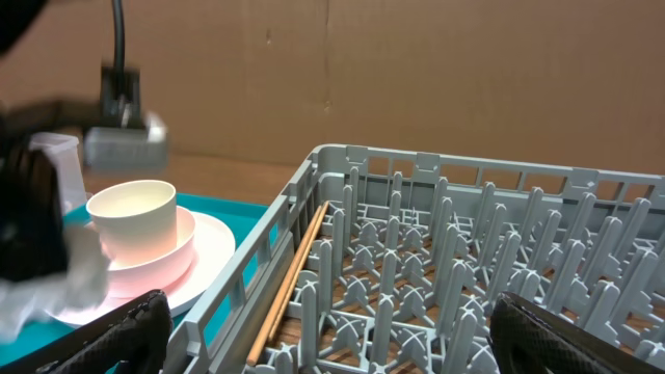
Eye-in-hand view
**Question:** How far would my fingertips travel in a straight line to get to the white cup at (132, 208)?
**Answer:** 30.3 centimetres

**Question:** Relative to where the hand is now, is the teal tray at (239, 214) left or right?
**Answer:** left

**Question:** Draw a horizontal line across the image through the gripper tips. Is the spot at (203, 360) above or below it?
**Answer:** below

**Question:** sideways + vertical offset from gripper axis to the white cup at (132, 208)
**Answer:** left by 19.4 centimetres, then down by 8.5 centimetres

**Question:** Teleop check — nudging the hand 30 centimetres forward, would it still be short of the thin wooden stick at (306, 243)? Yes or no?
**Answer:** no

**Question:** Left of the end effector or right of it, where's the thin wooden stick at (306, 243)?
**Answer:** left

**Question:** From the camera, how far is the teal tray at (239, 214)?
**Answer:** 47.9 centimetres

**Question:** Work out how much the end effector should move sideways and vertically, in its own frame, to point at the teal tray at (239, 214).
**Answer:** left by 13.0 centimetres, then down by 16.5 centimetres

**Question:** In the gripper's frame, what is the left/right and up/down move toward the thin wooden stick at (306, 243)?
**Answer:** left by 2.7 centimetres, then down by 13.9 centimetres

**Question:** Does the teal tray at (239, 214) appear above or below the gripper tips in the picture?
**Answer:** above

